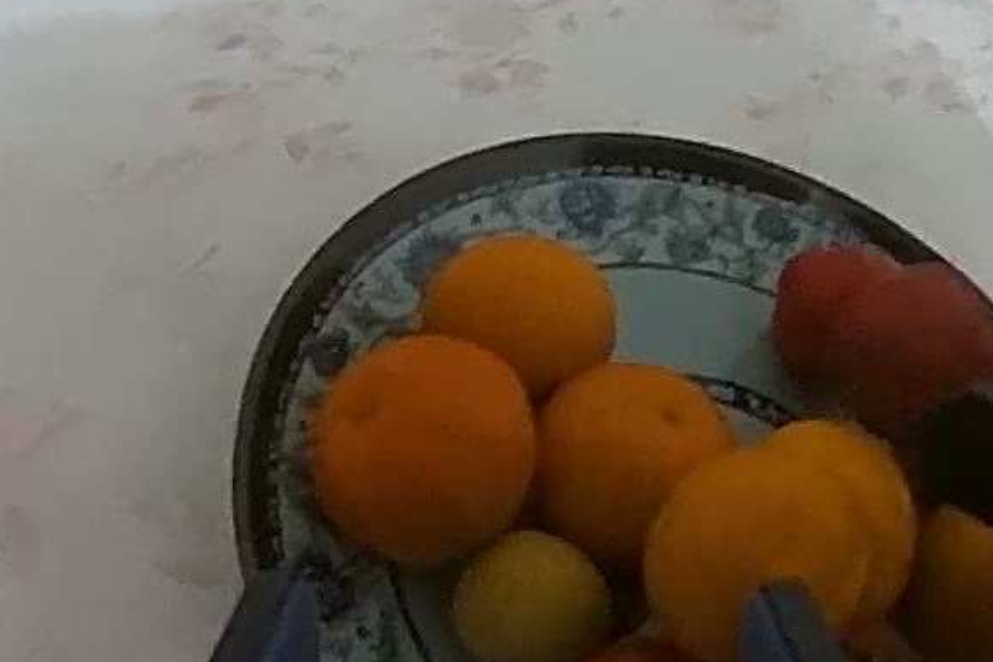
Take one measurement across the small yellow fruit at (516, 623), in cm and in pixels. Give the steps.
Real size ≈ 2.2 cm
Endpoints: (480, 660), (584, 555)
Size in the image = sqrt((584 - 480)^2 + (660 - 555)^2) = 148 px
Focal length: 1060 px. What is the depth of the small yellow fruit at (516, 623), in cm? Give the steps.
Depth = focal length * real size / size in the image = 1060 * 2.2 / 148 = 15.8 cm
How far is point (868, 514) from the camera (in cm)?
14.8
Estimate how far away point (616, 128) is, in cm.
26.2
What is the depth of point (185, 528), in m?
0.171
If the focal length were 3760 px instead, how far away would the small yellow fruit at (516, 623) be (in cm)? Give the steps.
Depth = focal length * real size / size in the image = 3760 * 2.2 / 148 = 55.9 cm
